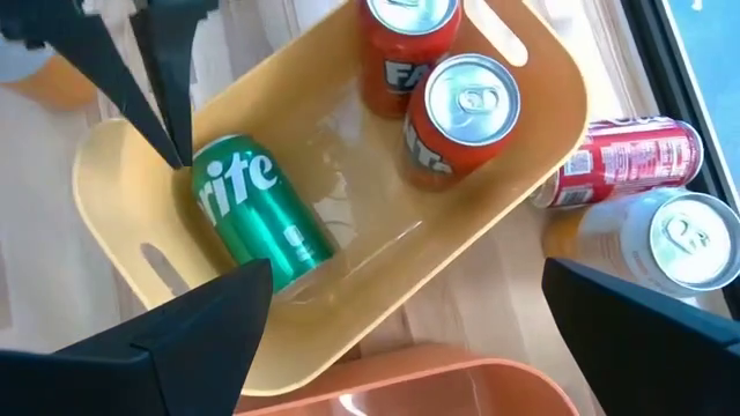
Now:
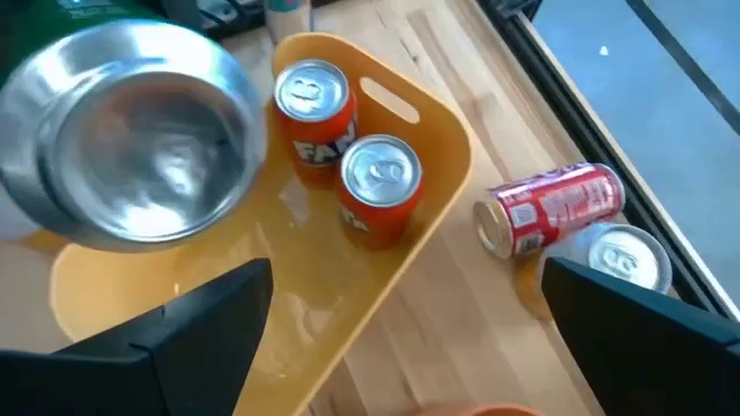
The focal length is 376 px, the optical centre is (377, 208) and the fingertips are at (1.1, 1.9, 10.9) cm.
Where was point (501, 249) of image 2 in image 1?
[541, 197]
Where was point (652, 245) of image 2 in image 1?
[730, 223]
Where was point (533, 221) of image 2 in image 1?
[587, 172]
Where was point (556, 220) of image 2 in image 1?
[614, 176]
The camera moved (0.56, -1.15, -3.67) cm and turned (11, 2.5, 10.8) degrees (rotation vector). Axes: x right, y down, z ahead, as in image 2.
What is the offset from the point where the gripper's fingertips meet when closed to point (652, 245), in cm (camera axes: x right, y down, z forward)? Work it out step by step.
In image 1: (730, 223)
Lens distortion: small
Without the rotation = (730, 223) rotated by (-11, -2.5, -10.8) degrees = (707, 230)
Parallax in x = 707 - 652 = 55 px
Pixels from centre = 707 - 377 = 330 px
Depth = (focal length × move right - pixels from centre × move ahead) / parallax = (376 × 0.56 - 330 × (-3.67)) / 55 = (210.56 - (-1211.1)) / 55 = 1421.66 / 55 = 25.8 cm
Right of the camera ≈ 19.1 cm
Down from the camera ≈ 2.6 cm
From the fingertips = (right, down, depth) - fingertips = (19.1, 2.6, 25.8) - (1.1, 1.9, 10.9) = (18.0, 0.7, 14.9) cm
If I closed now, would that point be between the fingertips? no
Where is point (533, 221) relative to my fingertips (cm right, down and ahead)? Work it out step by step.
In image 1: (587, 172)
Lens distortion: small
Without the rotation = (587, 172) rotated by (-11, -2.5, -10.8) degrees = (561, 208)
Parallax in x = 561 - 533 = 28 px
Pixels from centre = 561 - 377 = 184 px
Depth = (focal length × move right - pixels from centre × move ahead) / parallax = (376 × 0.56 - 184 × (-3.67)) / 28 = (210.56 - (-675.28)) / 28 = 885.84 / 28 = 31.6 cm
Right of the camera = (x - centre x) × depth / focal length = (533 - 377) × 31.6 / 376 = 13.1 cm
Down from the camera = (y - centre y) × depth / focal length = (221 - 208) × 31.6 / 376 = 1.1 cm
From the fingertips = (right, down, depth) - fingertips = (13.1, 1.1, 31.6) - (1.1, 1.9, 10.9) = (12.0, -0.8, 20.7) cm
If I closed now, would that point be between the fingertips? no
